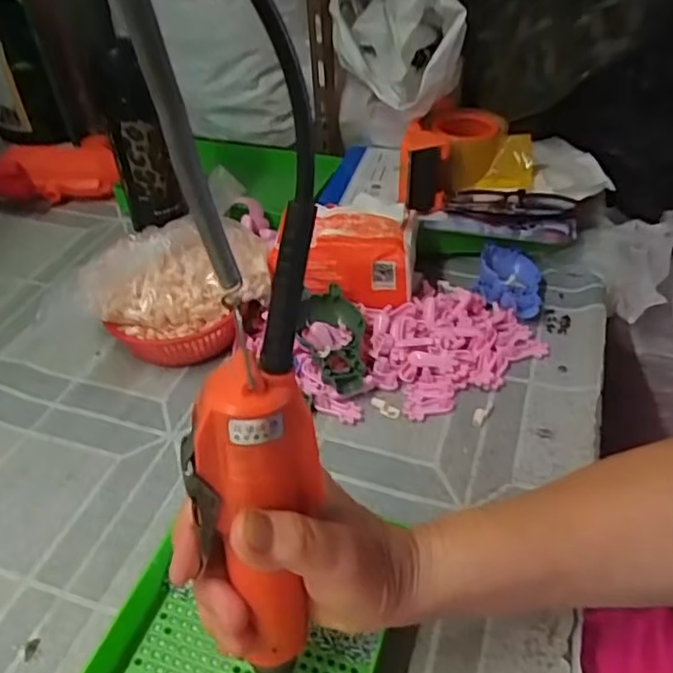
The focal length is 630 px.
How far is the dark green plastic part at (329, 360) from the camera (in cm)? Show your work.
Edges: (337, 286), (338, 393)
Actual size ≈ 9.1 cm
Size in pixels = √((338 − 337)² + (393 − 286)²) = 107 px
Depth = focal length × actual size ÷ size in pixels = 630 × 9.1 ÷ 107 = 53.6 cm
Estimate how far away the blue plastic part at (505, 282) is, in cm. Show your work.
Edges: (518, 249), (518, 318)
Actual size ≈ 6.5 cm
Size in pixels = 318 − 249 = 69 px
Depth = focal length × actual size ÷ size in pixels = 630 × 6.5 ÷ 69 = 59.3 cm
